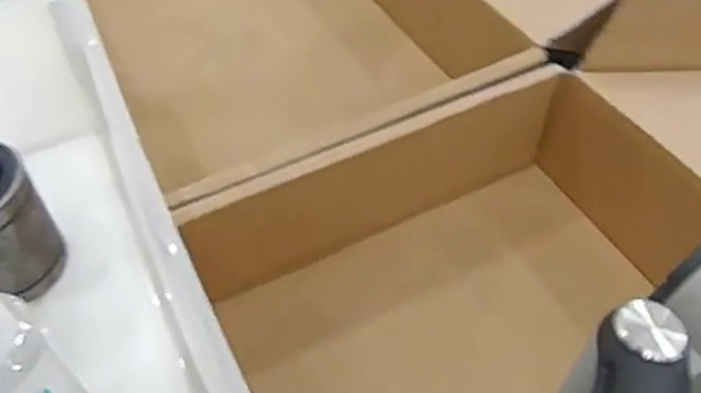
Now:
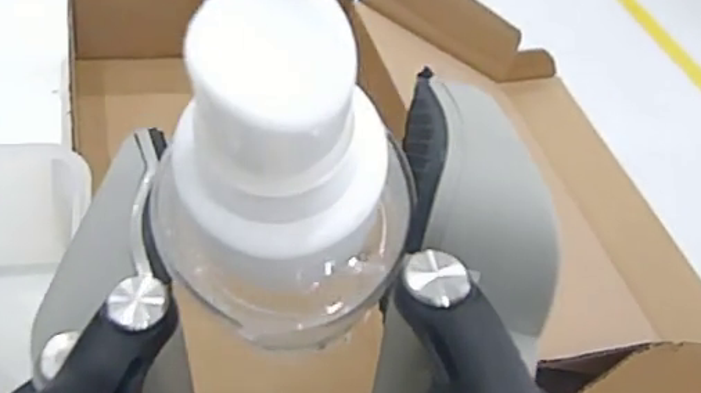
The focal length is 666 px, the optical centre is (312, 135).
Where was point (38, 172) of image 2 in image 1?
[39, 20]
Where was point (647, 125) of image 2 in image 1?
out of view
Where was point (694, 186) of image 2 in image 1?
out of view
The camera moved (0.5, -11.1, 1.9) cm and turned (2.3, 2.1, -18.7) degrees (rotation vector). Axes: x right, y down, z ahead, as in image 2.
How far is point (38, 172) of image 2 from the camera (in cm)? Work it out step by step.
Same point in image 1: (39, 20)
Lens distortion: small
With the camera's turn undone = (39, 20) rotated by (-2.3, -2.1, 18.7) degrees = (61, -40)
Disparity in y = -40 − 172 = -212 px
Pixels from centre = -40 − 135 = -175 px
Depth = (focal length × move down − pixels from centre × move ahead) / disparity = (666 × (-11.1) − (-175) × 1.9) / (-212) = (-7392.6 − (-332.5)) / (-212) = -7060.1 / (-212) = 33.3 cm
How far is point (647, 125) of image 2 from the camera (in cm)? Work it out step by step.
Same point in image 1: out of view, so can't triangulate
Depth ≈ 170.5 cm
